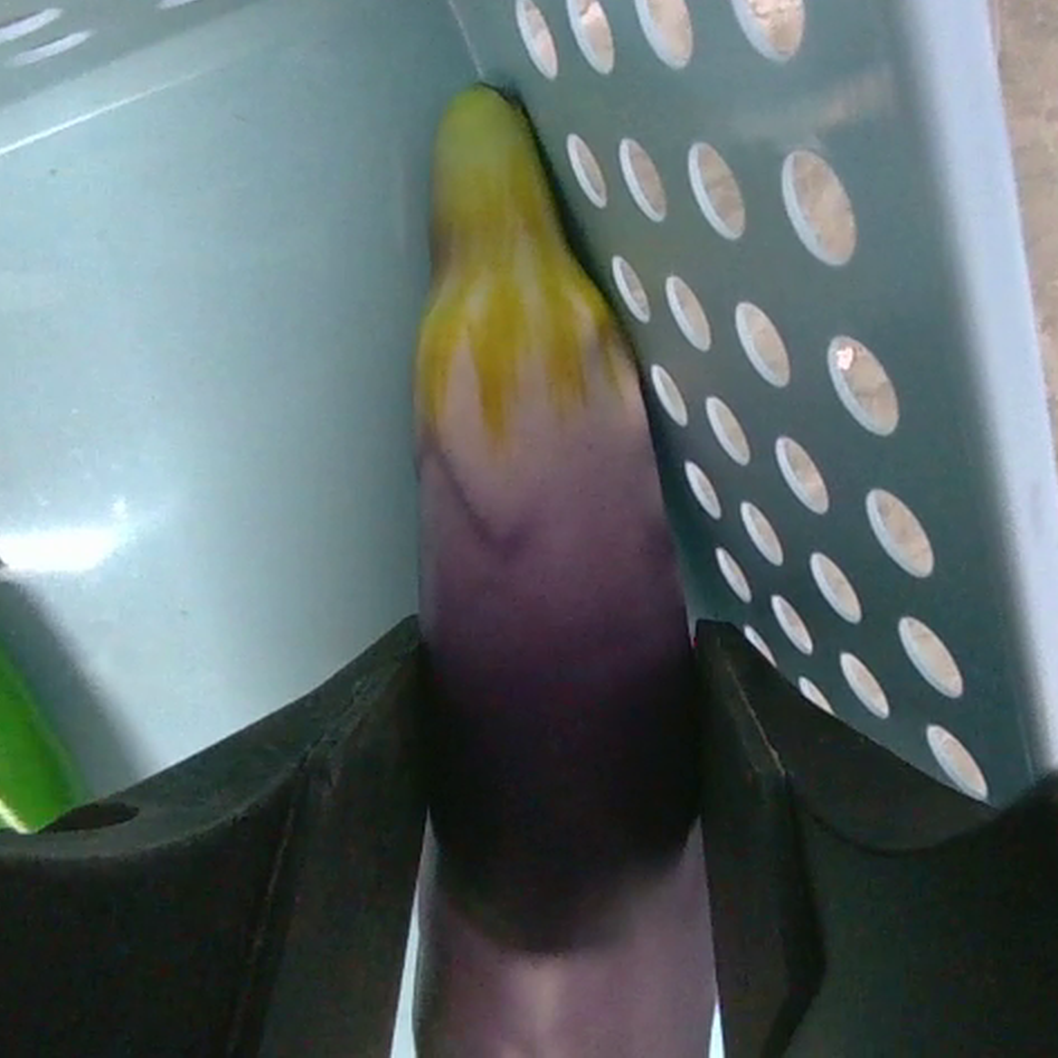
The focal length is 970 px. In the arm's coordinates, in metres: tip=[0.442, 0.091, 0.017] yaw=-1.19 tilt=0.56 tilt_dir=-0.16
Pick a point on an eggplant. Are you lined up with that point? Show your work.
Eggplant: pixel (537, 544)
Spot straight below the gripper: (570, 638)
Gap right in the image ≈ -0.010 m
Gap up in the image ≈ 0.027 m
Image right, in the arm's axes = (cos(yaw), sin(yaw)) = (cos(-1.19), sin(-1.19)) = (0.372, -0.928)
Image up, in the arm's axes = (-sin(yaw), cos(yaw)) = (0.928, 0.372)
Move = gap right * image right + gap up * image up = -0.010 * (0.372, -0.928) + 0.027 * (0.928, 0.372) = (0.021, 0.019) m
Target = tip + move = (0.442, 0.091) + (0.021, 0.019) = (0.463, 0.110) m
Distance to move = sqrt(0.021^2 + 0.019^2) = 0.028 m
Lined up (within 0.02 m)? 0.028 >= 0.02, so no
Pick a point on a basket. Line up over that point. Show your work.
Basket: pixel (806, 320)
Spot straight below the gripper: (570, 638)
Gap right in the image ≈ 0.006 m
Gap up in the image ≈ 0.059 m
Image right, in the arm's axes = (cos(yaw), sin(yaw)) = (cos(-1.19), sin(-1.19)) = (0.372, -0.928)
Image up, in the arm's axes = (-sin(yaw), cos(yaw)) = (0.928, 0.372)
Move = gap right * image right + gap up * image up = 0.006 * (0.372, -0.928) + 0.059 * (0.928, 0.372) = (0.057, 0.016) m
Target = tip + move = (0.442, 0.091) + (0.057, 0.016) = (0.499, 0.107) m
Distance to move = sqrt(0.057^2 + 0.016^2) = 0.059 m
Already lined up (within 0.02 m)? 0.059 >= 0.02, so no
